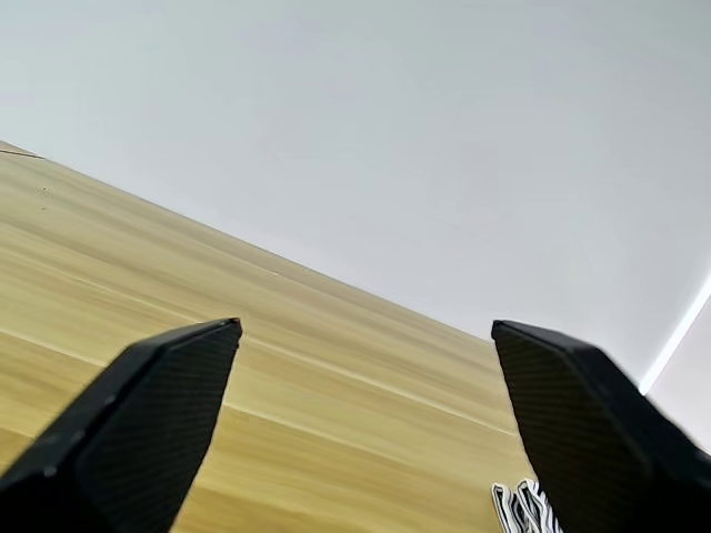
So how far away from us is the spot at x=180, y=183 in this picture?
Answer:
Its depth is about 0.561 meters.
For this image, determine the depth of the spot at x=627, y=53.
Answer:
I'd estimate 0.536 meters.
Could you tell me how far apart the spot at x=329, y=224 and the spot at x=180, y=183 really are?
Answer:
I'd say 0.255 meters.
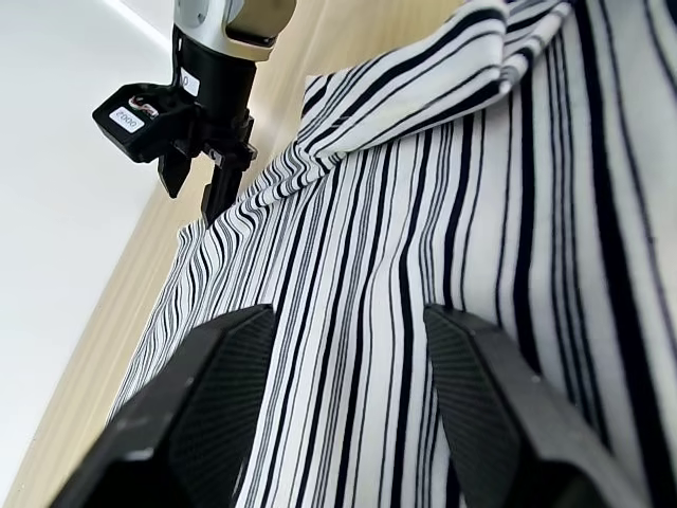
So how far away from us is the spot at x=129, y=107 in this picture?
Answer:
Its depth is about 0.227 meters.
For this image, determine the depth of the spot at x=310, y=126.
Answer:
I'd estimate 0.215 meters.
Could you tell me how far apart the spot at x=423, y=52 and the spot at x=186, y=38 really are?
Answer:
I'd say 0.176 meters.
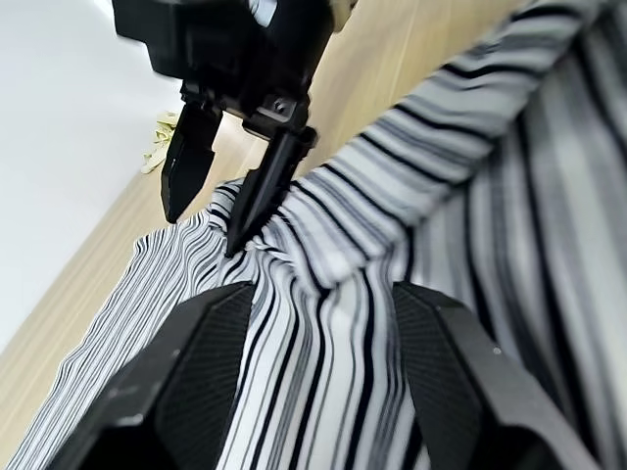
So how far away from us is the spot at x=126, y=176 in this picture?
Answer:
Its depth is about 0.750 meters.
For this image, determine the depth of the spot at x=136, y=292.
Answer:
I'd estimate 0.282 meters.
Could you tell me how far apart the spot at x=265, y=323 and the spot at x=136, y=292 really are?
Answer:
I'd say 0.189 meters.
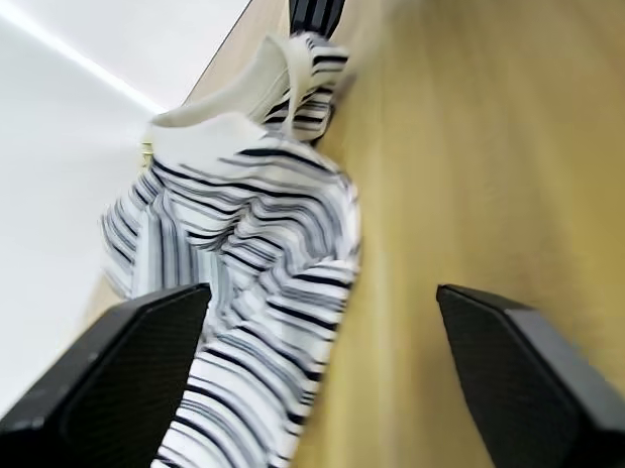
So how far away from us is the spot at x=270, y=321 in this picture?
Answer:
Its depth is about 0.176 meters.
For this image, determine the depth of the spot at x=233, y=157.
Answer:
I'd estimate 0.189 meters.
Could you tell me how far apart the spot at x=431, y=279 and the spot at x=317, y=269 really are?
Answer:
I'd say 0.063 meters.
